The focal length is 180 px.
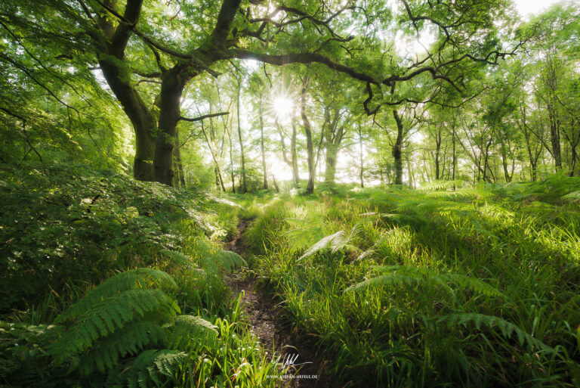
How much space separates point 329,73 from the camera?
17.7ft

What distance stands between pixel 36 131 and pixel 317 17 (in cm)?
648

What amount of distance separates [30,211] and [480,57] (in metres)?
9.21

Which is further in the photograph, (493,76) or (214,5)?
(493,76)

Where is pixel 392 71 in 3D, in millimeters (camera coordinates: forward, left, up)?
(5547, -3106, 3713)

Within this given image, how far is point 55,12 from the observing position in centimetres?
279

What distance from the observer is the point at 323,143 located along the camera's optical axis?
12.5 m

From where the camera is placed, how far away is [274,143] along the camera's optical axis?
17.1m

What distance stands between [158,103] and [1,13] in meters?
3.51

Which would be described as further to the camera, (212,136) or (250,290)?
(212,136)

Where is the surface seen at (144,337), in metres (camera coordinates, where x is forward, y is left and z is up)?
(1.12, 0.89, -0.88)

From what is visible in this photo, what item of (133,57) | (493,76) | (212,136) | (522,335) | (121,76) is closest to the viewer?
(522,335)

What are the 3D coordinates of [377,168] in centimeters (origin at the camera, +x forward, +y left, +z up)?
(1096, -523, 154)

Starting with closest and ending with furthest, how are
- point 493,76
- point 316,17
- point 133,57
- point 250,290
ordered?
point 250,290 → point 316,17 → point 133,57 → point 493,76

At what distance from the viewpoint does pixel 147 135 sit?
525 centimetres

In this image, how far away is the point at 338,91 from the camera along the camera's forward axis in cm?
630

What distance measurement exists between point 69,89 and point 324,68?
236 inches

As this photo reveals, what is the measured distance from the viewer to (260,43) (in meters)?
5.50

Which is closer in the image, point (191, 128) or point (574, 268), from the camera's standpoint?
point (574, 268)

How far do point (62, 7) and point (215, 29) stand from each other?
2.44 metres

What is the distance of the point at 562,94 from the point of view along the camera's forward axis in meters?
7.51

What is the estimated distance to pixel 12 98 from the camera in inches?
111

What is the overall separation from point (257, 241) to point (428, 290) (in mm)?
3067
